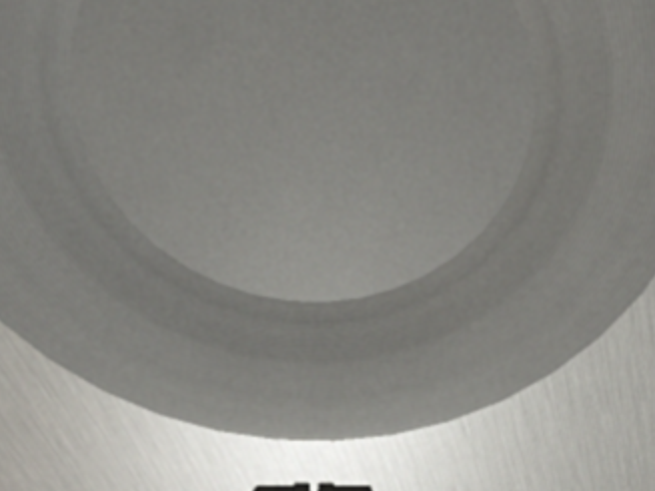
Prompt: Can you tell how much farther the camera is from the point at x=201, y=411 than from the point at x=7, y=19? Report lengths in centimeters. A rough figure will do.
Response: 6

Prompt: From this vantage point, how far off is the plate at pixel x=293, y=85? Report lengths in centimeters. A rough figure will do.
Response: 23

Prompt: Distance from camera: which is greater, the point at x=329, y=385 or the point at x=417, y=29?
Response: point at x=329, y=385

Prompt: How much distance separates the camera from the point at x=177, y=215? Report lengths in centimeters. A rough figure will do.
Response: 25

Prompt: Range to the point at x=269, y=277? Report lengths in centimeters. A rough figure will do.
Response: 26

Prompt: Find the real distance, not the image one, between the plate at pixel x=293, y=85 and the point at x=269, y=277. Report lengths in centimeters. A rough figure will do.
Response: 6

